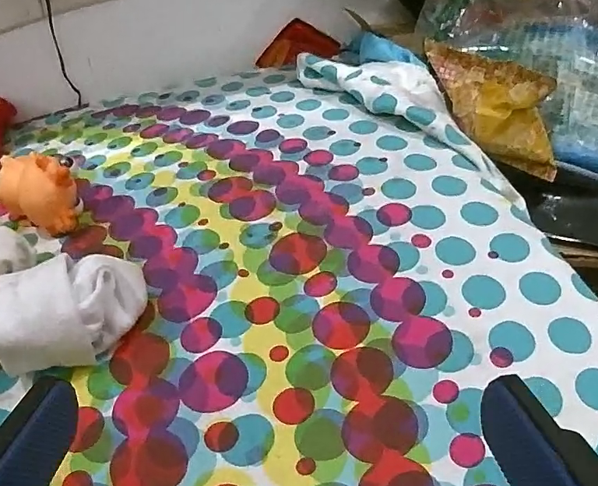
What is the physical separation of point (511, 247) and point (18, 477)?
0.885 feet

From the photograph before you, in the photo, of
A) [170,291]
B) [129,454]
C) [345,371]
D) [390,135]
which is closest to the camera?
[129,454]

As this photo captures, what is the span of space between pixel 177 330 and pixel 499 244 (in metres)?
0.191

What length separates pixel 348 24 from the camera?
51.2cm

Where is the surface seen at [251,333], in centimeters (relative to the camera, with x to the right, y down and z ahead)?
(-2.4, 4.6, 23.8)

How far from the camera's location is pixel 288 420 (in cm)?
19.9

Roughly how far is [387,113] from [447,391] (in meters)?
0.275

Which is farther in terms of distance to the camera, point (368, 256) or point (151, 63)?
point (151, 63)

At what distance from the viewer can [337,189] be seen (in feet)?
1.070

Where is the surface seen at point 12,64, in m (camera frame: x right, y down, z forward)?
(-0.316, -0.199, 0.437)

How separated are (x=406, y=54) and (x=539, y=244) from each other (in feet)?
0.861

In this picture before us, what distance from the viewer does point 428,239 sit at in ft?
0.921

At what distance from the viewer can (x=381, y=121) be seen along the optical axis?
399mm

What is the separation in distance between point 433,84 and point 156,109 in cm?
27.3

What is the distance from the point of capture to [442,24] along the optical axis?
43.3 cm

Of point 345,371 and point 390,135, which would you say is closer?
point 345,371

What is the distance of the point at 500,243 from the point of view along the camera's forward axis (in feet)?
0.893

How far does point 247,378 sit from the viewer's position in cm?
21.8

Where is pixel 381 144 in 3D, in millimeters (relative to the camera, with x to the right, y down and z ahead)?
(66, -78, 370)

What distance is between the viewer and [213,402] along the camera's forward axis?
0.683 ft

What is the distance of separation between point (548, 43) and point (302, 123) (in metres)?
0.256

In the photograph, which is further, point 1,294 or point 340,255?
point 340,255

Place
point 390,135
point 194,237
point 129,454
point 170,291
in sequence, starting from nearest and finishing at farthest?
1. point 129,454
2. point 170,291
3. point 194,237
4. point 390,135
